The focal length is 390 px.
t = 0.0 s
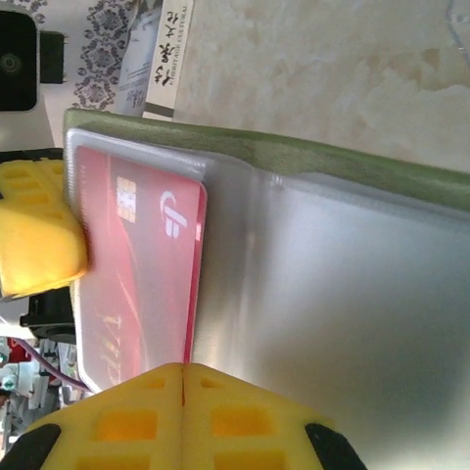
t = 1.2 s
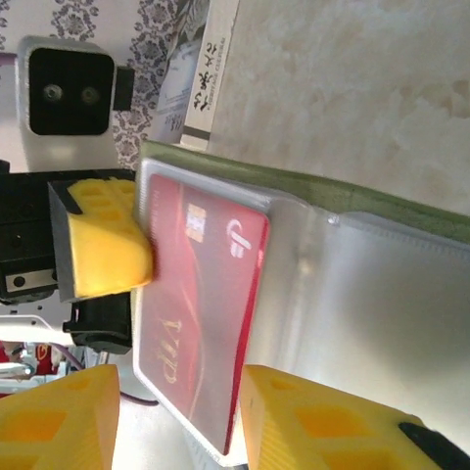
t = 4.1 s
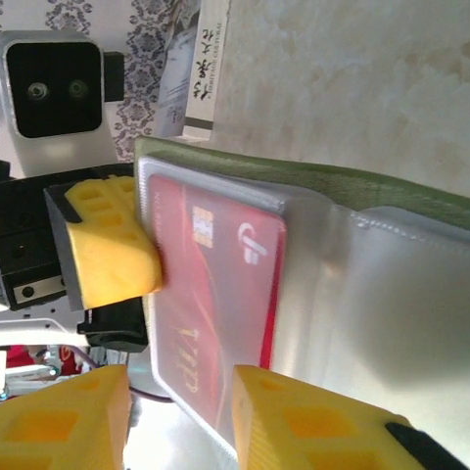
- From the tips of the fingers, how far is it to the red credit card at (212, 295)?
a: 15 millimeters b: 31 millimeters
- b
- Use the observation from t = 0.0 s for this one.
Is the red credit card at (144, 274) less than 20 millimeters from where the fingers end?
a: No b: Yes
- a
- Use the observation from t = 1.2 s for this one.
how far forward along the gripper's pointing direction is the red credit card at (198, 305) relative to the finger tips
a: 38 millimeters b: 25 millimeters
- a
